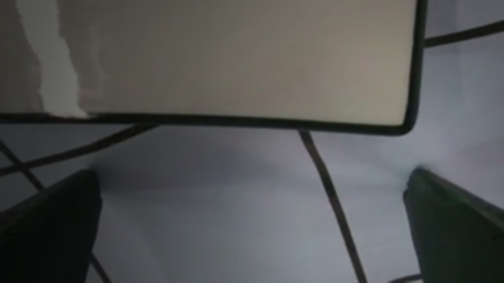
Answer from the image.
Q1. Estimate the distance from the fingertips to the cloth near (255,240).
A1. Approximately 2.8cm

